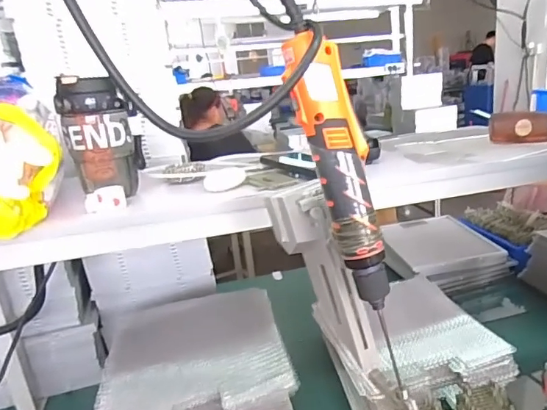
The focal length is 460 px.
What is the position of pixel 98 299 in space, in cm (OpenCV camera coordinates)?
(-37.0, 20.6, 105.2)

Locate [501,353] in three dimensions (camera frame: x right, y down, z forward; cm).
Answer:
(40.6, 26.4, 76.7)

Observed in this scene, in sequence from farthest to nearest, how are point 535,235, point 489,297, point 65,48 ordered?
point 489,297
point 535,235
point 65,48

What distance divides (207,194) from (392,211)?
7.696ft

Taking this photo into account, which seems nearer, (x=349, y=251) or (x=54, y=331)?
(x=349, y=251)

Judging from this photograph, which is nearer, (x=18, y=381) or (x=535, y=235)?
(x=18, y=381)

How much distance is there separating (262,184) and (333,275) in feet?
0.81

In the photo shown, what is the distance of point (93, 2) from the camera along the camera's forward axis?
0.88 m

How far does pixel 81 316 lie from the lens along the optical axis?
3.371 feet

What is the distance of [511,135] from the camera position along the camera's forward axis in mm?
727

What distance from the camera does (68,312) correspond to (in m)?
0.96

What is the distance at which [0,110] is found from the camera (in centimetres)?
51.3

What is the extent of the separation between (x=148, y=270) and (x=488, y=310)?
88.9cm

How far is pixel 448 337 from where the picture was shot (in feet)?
2.73

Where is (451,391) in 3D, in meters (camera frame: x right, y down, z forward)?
(0.329, 0.346, 0.808)

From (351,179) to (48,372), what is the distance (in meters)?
0.89

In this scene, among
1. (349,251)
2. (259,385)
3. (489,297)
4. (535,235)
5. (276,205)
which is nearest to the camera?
(349,251)

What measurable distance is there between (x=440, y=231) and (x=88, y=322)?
3.154 ft

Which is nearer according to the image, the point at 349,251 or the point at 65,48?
the point at 349,251

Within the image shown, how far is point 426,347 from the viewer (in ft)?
2.68

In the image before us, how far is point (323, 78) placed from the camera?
334 millimetres

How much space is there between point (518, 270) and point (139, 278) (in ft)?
3.17

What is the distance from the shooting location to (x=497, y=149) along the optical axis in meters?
0.73
